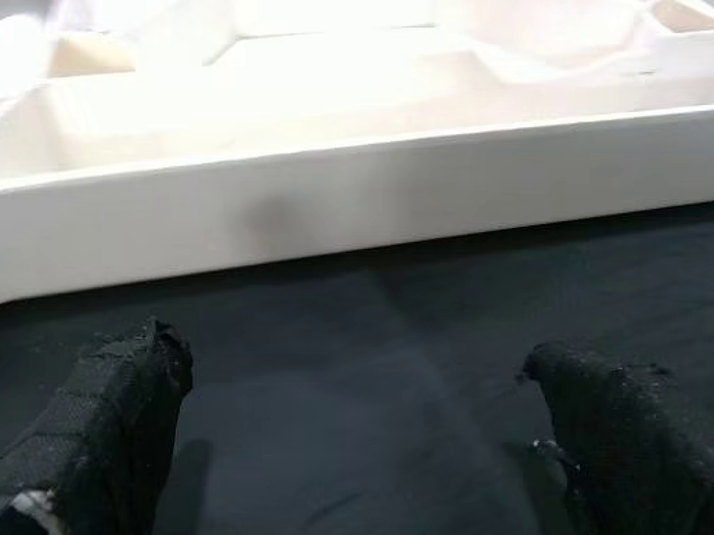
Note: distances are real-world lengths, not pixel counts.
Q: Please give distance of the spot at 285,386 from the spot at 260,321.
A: roughly 2.2 centimetres
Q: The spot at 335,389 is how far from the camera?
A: roughly 13.2 centimetres
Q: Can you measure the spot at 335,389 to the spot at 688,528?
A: roughly 8.1 centimetres
